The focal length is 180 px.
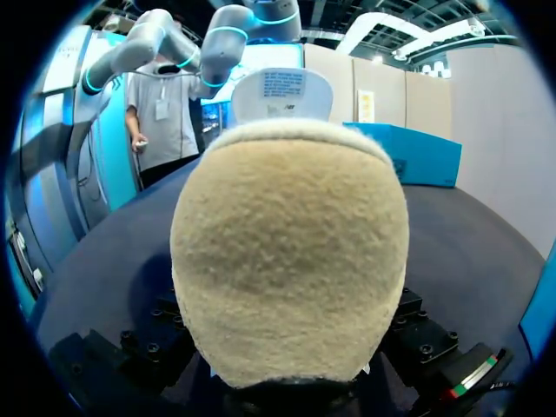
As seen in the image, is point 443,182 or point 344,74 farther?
point 344,74

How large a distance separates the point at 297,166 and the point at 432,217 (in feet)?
1.01

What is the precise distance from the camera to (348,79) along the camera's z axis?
1682 millimetres

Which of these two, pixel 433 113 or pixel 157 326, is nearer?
pixel 157 326

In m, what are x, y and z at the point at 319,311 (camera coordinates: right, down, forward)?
(0.008, 0.027, 0.046)

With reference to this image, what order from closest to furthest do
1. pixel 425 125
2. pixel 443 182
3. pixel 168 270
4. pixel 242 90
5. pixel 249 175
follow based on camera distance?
pixel 249 175 < pixel 242 90 < pixel 168 270 < pixel 443 182 < pixel 425 125

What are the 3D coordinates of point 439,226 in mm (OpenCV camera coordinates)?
(233, 20, 216)

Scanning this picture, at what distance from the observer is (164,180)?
46.6cm

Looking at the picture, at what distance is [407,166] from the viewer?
37.2 centimetres

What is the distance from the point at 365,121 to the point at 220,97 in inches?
67.35

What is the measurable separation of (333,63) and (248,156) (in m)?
2.33

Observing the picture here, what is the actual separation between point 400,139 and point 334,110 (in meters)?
1.82

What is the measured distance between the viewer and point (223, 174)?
1.76 inches

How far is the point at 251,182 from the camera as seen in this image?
0.142 feet

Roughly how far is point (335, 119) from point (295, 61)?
2.713 feet

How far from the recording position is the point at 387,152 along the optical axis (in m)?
0.37

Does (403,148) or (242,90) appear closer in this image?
(242,90)

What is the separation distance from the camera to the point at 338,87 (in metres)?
1.70

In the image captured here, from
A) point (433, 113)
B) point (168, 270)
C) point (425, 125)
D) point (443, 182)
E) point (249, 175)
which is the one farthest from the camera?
point (425, 125)

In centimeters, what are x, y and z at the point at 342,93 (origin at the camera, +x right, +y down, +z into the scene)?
(61.6, -141.5, 175.1)

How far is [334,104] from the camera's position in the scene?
5.891ft

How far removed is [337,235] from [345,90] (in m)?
2.33

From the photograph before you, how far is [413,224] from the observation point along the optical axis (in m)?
0.23
